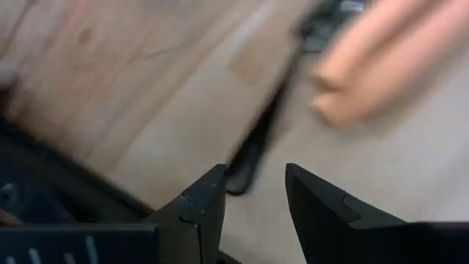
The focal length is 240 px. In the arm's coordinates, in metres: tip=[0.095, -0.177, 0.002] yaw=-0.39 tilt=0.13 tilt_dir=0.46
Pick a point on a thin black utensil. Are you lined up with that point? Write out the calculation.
Thin black utensil: at (256, 139)
Spot straight below the gripper: (252, 161)
Offset right in the picture ≈ 0.001 m
Offset up in the picture ≈ 0.012 m
Picture right, in the arm's axes = (cos(yaw), sin(yaw)) = (cos(-0.39), sin(-0.39)) = (0.925, -0.380)
Picture up, in the arm's axes = (-sin(yaw), cos(yaw)) = (0.380, 0.925)
Move = offset right · picture right + offset up · picture up = 0.001 · (0.925, -0.380) + 0.012 · (0.380, 0.925) = (0.005, 0.011) m
Target = tip + move = (0.095, -0.177) + (0.005, 0.011) = (0.100, -0.166) m
Length of the move = √(0.005² + 0.011²) = 0.012 m
Lined up (within 0.02 m)? 0.012 < 0.02, so yes
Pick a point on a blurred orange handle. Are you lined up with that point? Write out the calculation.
Blurred orange handle: at (381, 62)
Spot straight below the gripper: (252, 161)
Offset right in the picture ≈ 0.056 m
Offset up in the picture ≈ 0.050 m
Picture right, in the arm's axes = (cos(yaw), sin(yaw)) = (cos(-0.39), sin(-0.39)) = (0.925, -0.380)
Picture up, in the arm's axes = (-sin(yaw), cos(yaw)) = (0.380, 0.925)
Move = offset right · picture right + offset up · picture up = 0.056 · (0.925, -0.380) + 0.050 · (0.380, 0.925) = (0.071, 0.025) m
Target = tip + move = (0.095, -0.177) + (0.071, 0.025) = (0.166, -0.152) m
Length of the move = √(0.071² + 0.025²) = 0.075 m
Lined up (within 0.02 m)? 0.075 ≥ 0.02, so no
